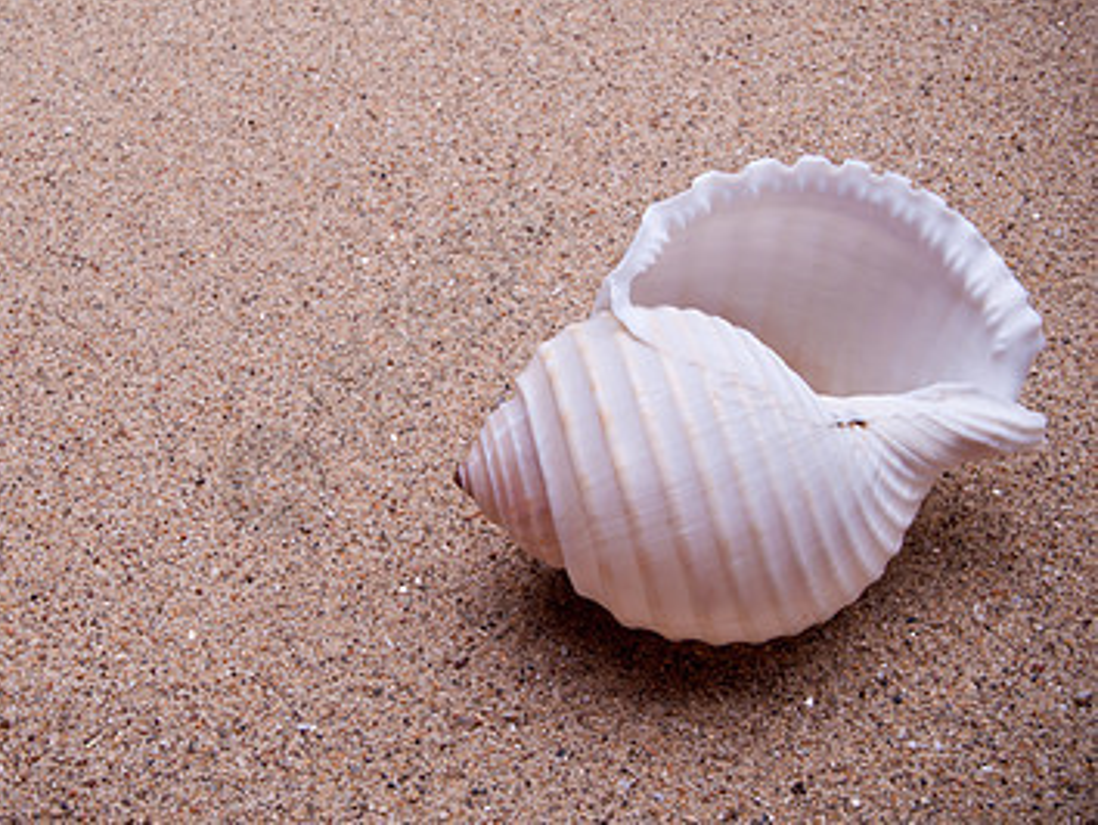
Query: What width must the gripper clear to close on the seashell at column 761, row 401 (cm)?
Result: The seashell at column 761, row 401 is approximately 6.4 cm in width.
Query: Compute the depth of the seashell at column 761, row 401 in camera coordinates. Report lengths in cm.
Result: From the lens, the seashell at column 761, row 401 is about 27.1 cm away.
